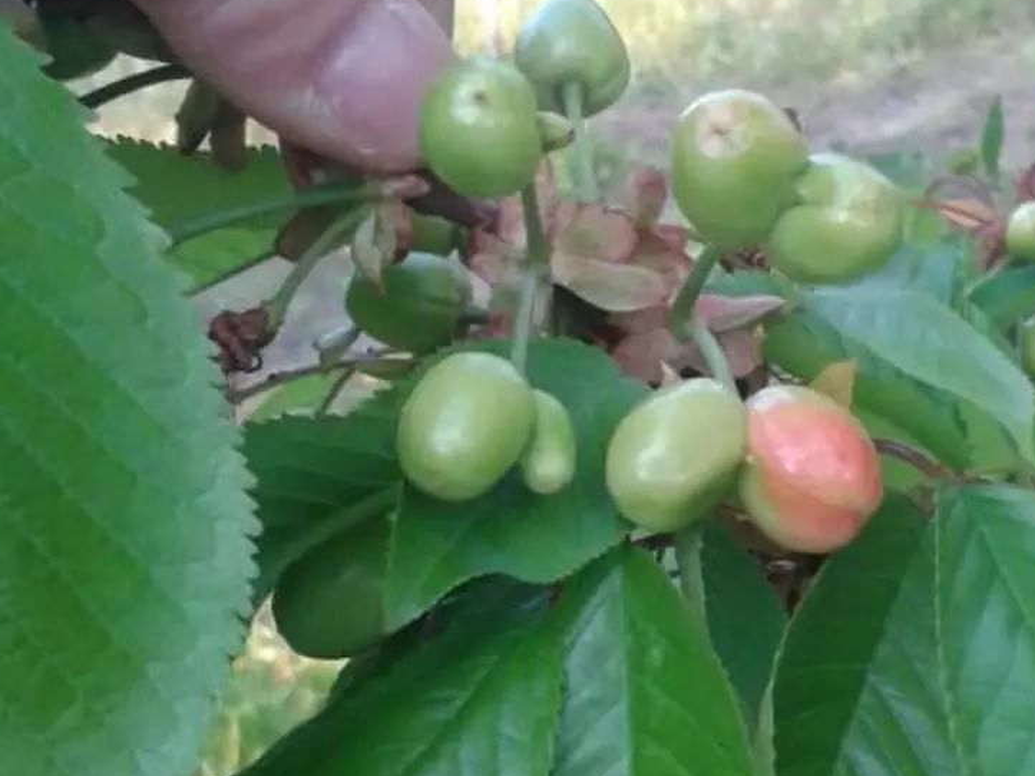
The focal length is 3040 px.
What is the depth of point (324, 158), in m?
0.363
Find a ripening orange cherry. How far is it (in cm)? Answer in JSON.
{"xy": [809, 471], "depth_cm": 32.2}
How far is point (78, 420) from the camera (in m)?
0.290
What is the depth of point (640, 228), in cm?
34.6
